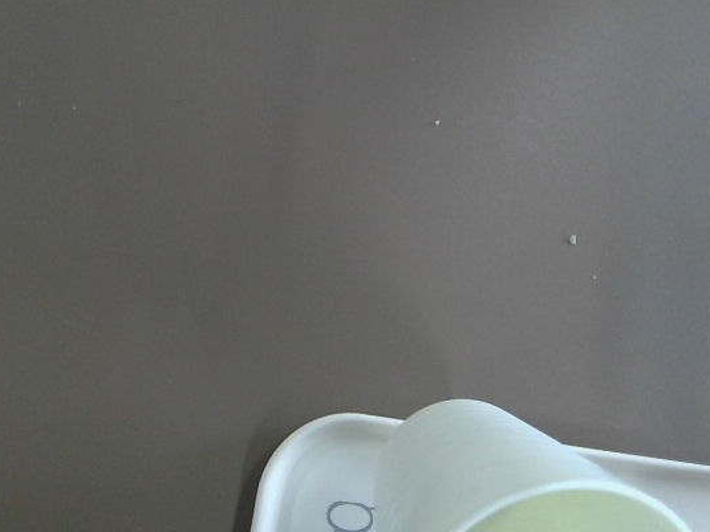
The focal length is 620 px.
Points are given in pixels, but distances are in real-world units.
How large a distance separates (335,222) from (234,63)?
0.08 metres

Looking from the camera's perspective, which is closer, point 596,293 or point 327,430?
point 327,430

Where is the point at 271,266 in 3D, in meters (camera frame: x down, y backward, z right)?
(0.000, -0.255, -0.035)

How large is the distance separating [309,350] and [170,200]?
0.08 m

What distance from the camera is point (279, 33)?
0.27 meters

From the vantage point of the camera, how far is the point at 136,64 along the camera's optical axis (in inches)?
10.12

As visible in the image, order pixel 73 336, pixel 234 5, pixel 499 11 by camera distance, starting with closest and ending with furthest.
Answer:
pixel 73 336
pixel 234 5
pixel 499 11

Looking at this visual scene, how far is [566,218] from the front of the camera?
0.28 meters

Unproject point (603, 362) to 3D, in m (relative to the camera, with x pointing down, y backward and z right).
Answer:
(0.043, -0.273, 0.109)

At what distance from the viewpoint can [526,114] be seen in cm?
28.3

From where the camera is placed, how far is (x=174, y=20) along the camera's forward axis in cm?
26.2

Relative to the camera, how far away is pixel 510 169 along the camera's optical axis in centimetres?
27.8

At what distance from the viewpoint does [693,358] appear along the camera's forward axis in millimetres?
280

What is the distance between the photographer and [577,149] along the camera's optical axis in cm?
28.5

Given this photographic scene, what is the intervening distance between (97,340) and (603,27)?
0.27 metres

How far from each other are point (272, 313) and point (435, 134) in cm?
10.7

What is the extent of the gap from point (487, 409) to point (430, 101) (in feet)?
0.45

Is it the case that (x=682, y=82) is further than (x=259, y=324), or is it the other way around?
(x=682, y=82)

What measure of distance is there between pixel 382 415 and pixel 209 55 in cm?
16.8

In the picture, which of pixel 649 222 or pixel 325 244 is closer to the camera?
pixel 325 244

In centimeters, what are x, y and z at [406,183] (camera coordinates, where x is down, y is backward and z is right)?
(-3.6, -26.9, 2.2)

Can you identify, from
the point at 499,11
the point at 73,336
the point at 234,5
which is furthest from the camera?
the point at 499,11

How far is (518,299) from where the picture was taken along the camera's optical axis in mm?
270
